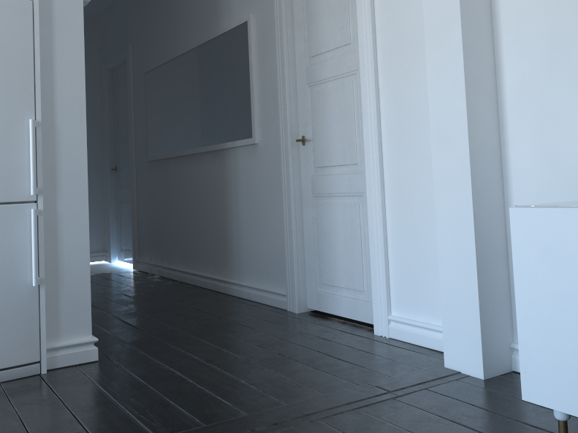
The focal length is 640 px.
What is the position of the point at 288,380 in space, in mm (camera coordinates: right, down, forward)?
(-2, 698, 2869)

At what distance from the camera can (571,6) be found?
2.42m

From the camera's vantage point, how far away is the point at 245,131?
4.77m

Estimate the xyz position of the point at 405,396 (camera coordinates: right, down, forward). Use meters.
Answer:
(0.45, 0.69, 2.58)

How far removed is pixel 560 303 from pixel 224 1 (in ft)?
12.6

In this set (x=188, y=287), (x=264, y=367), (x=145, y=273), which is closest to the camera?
(x=264, y=367)

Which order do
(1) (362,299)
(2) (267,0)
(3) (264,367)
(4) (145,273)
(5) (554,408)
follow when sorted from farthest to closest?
(4) (145,273), (2) (267,0), (1) (362,299), (3) (264,367), (5) (554,408)

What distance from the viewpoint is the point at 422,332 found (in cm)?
329

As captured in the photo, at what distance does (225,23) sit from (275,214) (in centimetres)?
164

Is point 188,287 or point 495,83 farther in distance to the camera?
point 188,287

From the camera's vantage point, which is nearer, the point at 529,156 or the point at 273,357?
the point at 529,156

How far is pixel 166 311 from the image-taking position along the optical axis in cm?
460

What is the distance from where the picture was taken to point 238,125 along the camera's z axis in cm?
485

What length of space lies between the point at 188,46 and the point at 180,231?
5.55 ft

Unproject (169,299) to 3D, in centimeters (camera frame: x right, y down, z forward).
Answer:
(-93, 63, 511)

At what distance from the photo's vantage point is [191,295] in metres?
5.23

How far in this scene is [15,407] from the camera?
2.71 meters

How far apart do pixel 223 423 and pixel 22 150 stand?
1623mm

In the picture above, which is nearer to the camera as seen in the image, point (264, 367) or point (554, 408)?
point (554, 408)

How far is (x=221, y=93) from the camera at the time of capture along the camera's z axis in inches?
200

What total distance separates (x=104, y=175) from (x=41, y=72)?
5.00m

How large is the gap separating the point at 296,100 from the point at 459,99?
5.64 ft

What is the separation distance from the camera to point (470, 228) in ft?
8.89
